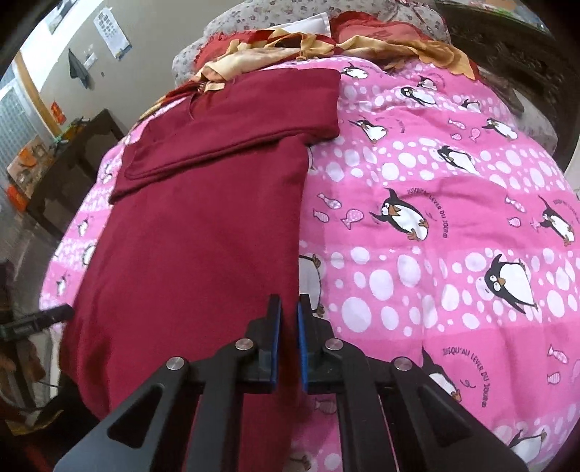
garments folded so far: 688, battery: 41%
Q: Ranking the point at [116, 133] and the quilt at [435, 182] by distance from the camera, which comes out farther? Format: JSON
A: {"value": "point at [116, 133]"}
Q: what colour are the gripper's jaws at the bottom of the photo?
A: black
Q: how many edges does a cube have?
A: 12 edges
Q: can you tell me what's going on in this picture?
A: a black gripper is reaching over a bed where a dark red garment lies on pink bedding printed with penguins.
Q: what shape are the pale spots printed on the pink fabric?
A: rounded ovals
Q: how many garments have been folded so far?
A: 688 garments
